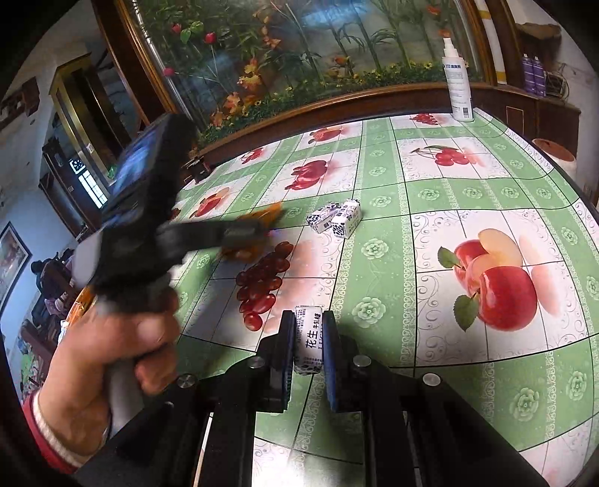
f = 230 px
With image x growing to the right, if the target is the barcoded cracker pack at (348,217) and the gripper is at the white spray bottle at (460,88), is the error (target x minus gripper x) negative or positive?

negative

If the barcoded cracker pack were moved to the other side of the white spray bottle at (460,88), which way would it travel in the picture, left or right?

right

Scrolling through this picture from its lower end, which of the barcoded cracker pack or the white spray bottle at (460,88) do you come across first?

the barcoded cracker pack

